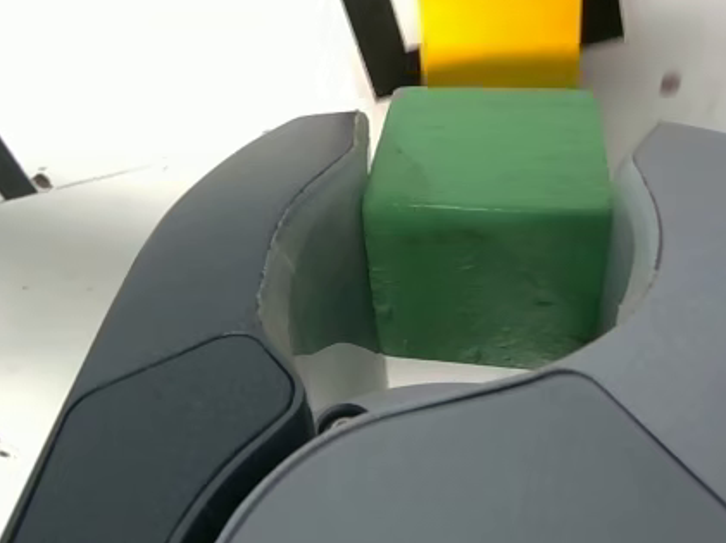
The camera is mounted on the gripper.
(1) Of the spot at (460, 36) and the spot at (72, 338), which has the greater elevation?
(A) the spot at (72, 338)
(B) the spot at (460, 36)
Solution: (B) the spot at (460, 36)
